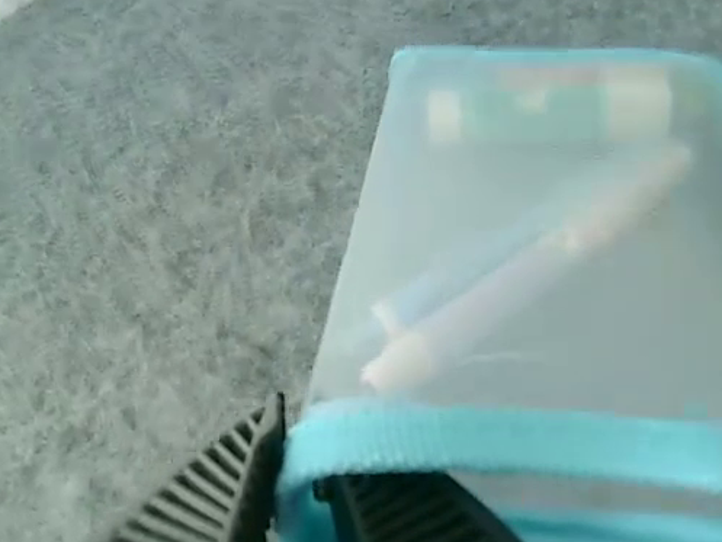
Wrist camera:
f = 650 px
<question>Guess how far the pouch located at (577, 286) is from the lens. Measure in centimeters. Round it.</question>
<answer>18</answer>
<question>How far are the surface at (607, 18) and the pouch located at (577, 286) from each other? Measure in centimeters. Round it.</question>
<answer>12</answer>
<question>Camera-wise, the surface at (141, 288) or the surface at (163, 13), which is closer?</question>
<answer>surface at (141, 288)</answer>
